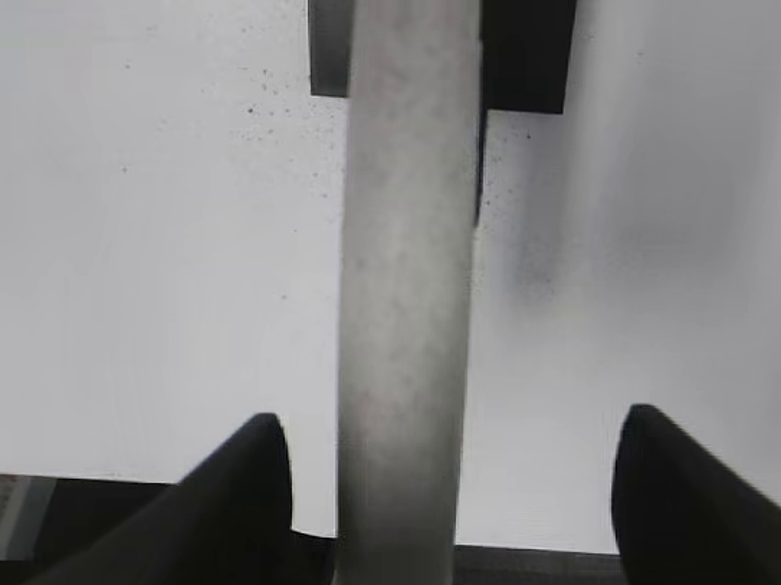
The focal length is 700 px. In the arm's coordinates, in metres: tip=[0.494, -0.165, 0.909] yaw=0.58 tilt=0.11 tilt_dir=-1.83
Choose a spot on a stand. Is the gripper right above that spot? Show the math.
Stand: at (527, 58)
Where the gripper would land: (456, 466)
Offset right in the picture ≈ 0.014 m
Offset up in the picture ≈ 0.048 m
Picture right, in the arm's axes = (cos(yaw), sin(yaw)) = (cos(0.58), sin(0.58)) = (0.836, 0.548)
Picture up, in the arm's axes = (-sin(yaw), cos(yaw)) = (-0.548, 0.836)
Move = offset right × picture right + offset up × picture up = 0.014 × (0.836, 0.548) + 0.048 × (-0.548, 0.836) = (-0.015, 0.048) m
New position = tip + move = (0.494, -0.165) + (-0.015, 0.048) = (0.479, -0.117) m
Length of the move = √((-0.015)² + 0.048²) = 0.050 m
Lined up (within 0.02 m)? 0.050 ≥ 0.02, so no
